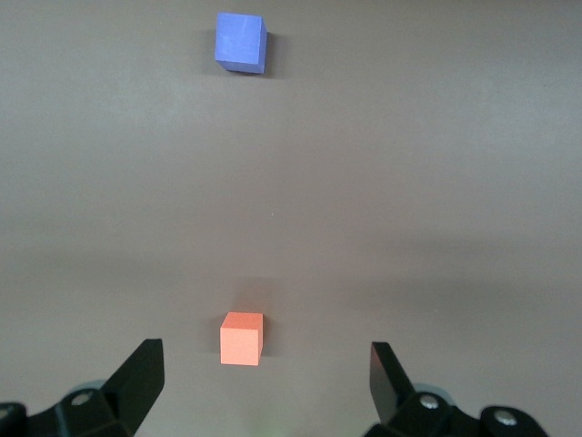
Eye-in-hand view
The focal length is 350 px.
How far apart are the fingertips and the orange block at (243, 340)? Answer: 0.415 meters
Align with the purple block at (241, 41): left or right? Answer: left
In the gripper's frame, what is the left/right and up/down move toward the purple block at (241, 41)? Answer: left by 0.055 meters, then up by 0.260 meters
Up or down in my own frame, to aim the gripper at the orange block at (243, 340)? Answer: down
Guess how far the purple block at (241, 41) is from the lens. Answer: 0.464 meters
